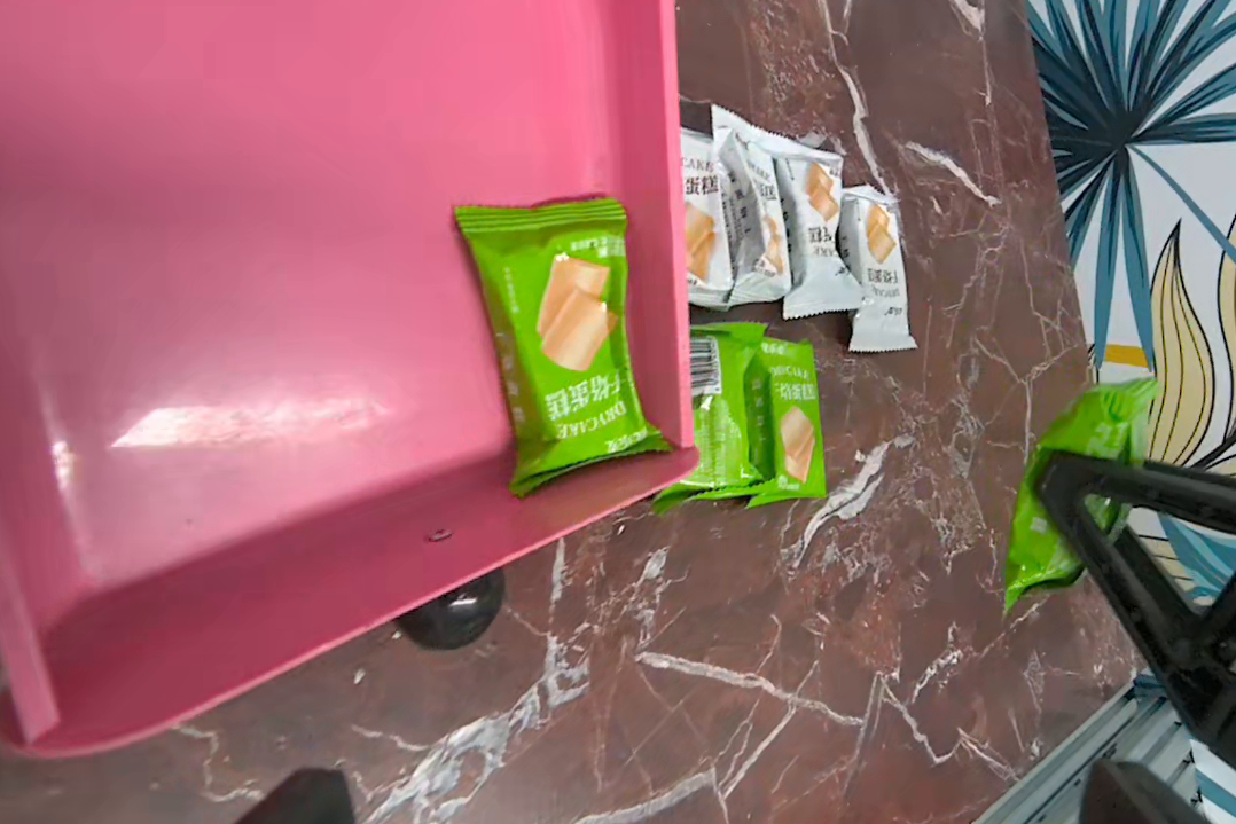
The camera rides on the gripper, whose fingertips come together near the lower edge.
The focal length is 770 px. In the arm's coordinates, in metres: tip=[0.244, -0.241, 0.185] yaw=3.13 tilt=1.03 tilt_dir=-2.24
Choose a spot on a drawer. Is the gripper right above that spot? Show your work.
Drawer: pixel (151, 151)
Spot straight below the gripper: (264, 686)
Error right in the picture ≈ -0.054 m
Error up in the picture ≈ 0.106 m
Picture right, in the arm's axes = (cos(yaw), sin(yaw)) = (cos(3.13), sin(3.13)) = (-1.000, 0.012)
Picture up, in the arm's axes = (-sin(yaw), cos(yaw)) = (-0.012, -1.000)
Move = error right · picture right + error up · picture up = -0.054 · (-1.000, 0.012) + 0.106 · (-0.012, -1.000) = (0.053, -0.107) m
New position = tip + move = (0.244, -0.241) + (0.053, -0.107) = (0.297, -0.348) m
Distance to move = √(0.053² + (-0.107)²) = 0.119 m
Lined up (within 0.02 m)? 0.119 ≥ 0.02, so no
